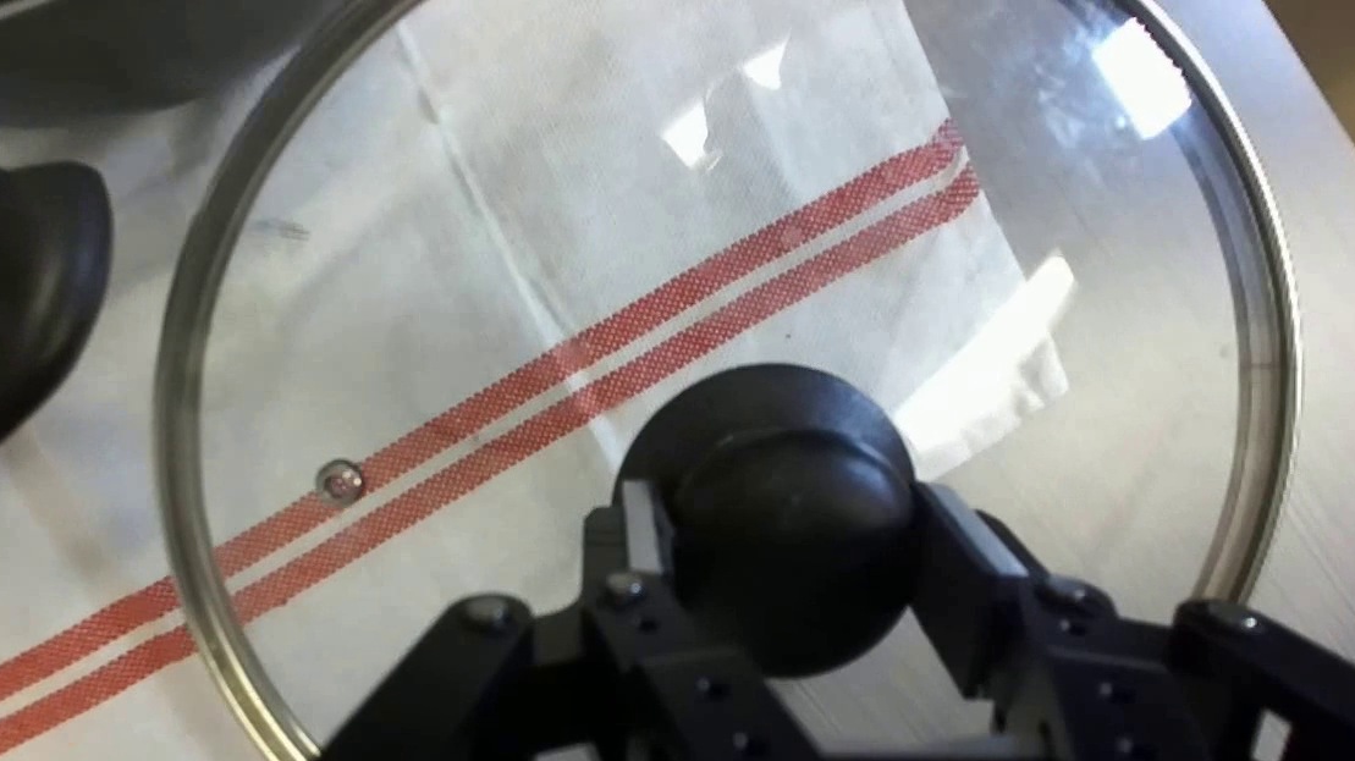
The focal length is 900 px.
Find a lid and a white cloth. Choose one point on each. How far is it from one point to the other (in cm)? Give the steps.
Lid: at (563, 205), depth ≈ 26.0 cm
White cloth: at (552, 144), depth ≈ 25.8 cm
Gap in the image plane ≈ 1.7 cm
Depth gap = 26.0 − 25.8 = 0.2 cm
Straight-line distance = √(gap in the image plane² + depth gap²) = √(1.7² + 0.2²) = 1.7 cm
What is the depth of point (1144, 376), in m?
0.280
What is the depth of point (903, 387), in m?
0.275
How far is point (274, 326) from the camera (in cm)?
25.8
